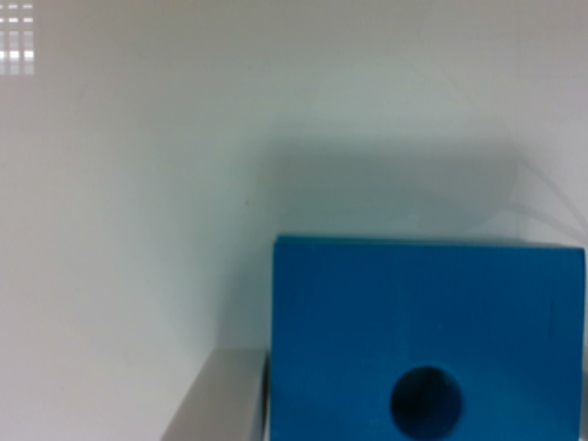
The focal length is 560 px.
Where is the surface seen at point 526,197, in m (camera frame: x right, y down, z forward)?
(0.056, -0.005, 0.138)

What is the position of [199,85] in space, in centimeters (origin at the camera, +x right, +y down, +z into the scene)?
(-2.3, -3.2, 13.4)

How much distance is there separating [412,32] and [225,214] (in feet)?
0.204

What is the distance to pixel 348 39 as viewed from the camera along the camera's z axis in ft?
0.440

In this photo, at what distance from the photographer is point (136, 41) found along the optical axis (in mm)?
133

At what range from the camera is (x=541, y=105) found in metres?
0.136

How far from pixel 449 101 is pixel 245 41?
0.166 ft

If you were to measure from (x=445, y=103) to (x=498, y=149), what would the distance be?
1.7cm

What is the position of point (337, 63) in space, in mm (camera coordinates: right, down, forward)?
(10, -37, 134)

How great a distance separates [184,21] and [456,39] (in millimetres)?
64

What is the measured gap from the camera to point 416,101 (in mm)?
136

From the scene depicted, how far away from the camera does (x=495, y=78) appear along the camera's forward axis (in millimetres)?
136

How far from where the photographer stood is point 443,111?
0.136m

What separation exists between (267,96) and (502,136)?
0.058m

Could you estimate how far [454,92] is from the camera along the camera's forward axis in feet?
0.445

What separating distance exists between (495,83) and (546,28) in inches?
0.71

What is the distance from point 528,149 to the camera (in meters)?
0.137

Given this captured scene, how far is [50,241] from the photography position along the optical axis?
0.445 ft
